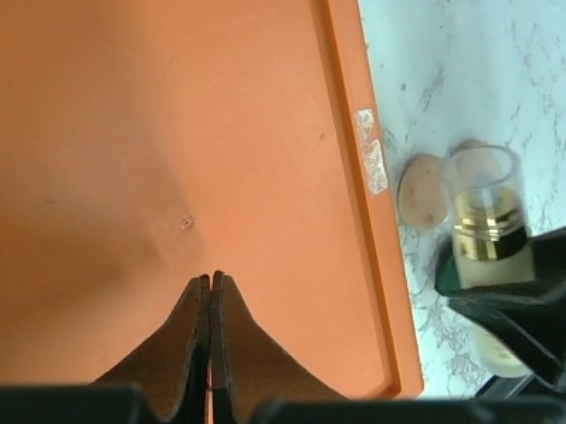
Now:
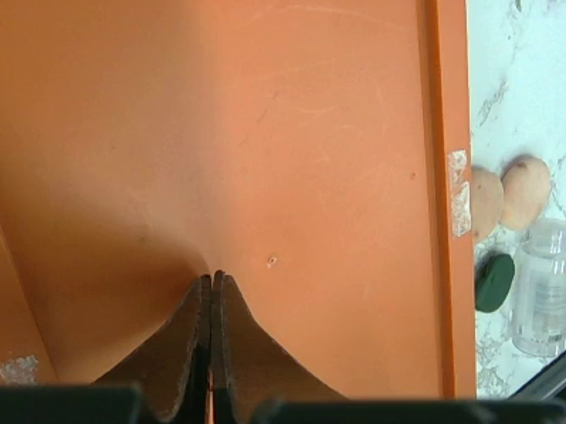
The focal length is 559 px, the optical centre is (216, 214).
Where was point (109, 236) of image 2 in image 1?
[13, 199]
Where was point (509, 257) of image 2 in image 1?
hidden
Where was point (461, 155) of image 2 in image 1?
[367, 113]
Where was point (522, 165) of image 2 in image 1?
[469, 147]
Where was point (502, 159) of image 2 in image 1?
[449, 145]
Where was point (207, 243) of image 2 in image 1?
[116, 205]
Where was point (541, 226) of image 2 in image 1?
hidden
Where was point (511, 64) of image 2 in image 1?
[446, 52]
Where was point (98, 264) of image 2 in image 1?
[4, 227]
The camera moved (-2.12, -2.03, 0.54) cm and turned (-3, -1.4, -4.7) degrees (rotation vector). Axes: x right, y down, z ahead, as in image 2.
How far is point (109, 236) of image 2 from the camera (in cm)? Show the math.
Same point in image 1: (13, 199)
Lens distortion: small
Corrected for the turn = (13, 199) rotated by (3, 1.4, 4.7) degrees = (31, 154)
Shift in y = 154 - 236 = -82 px
Pixels from centre = 154 - 214 = -60 px
Depth = (focal length · move down - pixels from centre · move ahead) / shift = (559 · (-2.03) - (-60) · 0.54) / (-82) = (-1134.77 - (-32.4)) / (-82) = -1102.37 / (-82) = 13.4 cm
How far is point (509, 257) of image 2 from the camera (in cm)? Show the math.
Same point in image 1: hidden, so can't triangulate
Depth by eye ≈ 46.0 cm
